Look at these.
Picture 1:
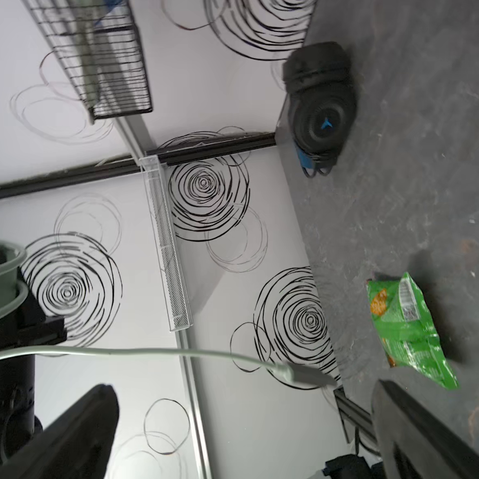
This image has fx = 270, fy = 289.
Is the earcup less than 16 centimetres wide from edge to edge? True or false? true
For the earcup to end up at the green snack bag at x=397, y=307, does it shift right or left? right
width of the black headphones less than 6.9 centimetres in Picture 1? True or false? false
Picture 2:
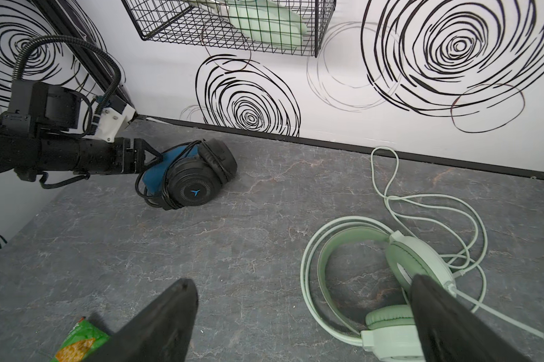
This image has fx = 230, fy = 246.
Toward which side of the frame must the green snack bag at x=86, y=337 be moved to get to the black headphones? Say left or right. right
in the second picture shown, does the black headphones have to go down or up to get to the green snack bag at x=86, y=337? down
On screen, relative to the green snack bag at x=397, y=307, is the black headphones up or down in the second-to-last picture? up
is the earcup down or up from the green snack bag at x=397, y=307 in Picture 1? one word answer up
